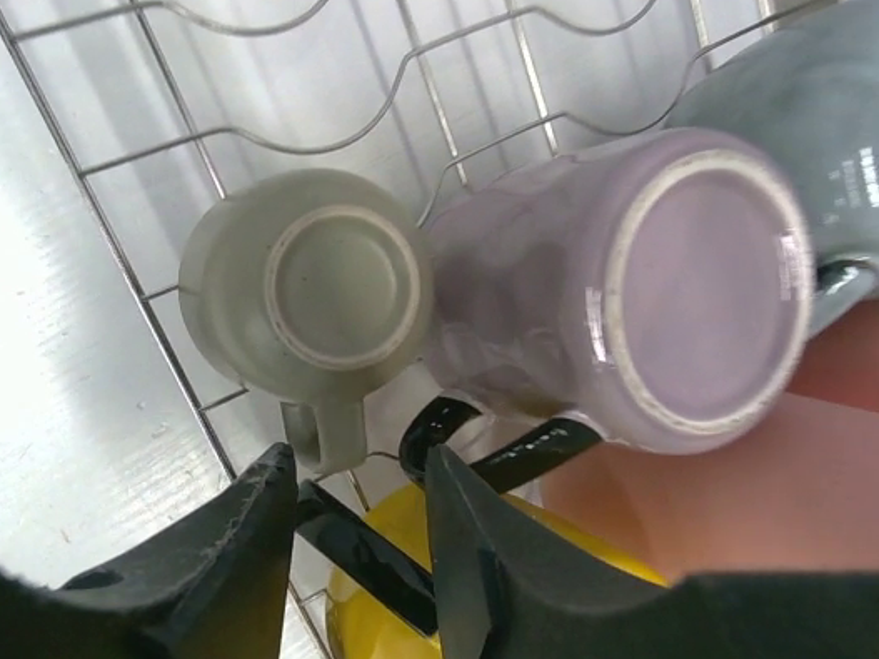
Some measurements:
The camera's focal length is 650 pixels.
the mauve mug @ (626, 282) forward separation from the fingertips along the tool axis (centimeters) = 3.1
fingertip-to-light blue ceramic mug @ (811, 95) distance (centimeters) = 17.0
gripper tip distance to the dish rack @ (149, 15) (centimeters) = 17.7
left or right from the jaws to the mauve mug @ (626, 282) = right
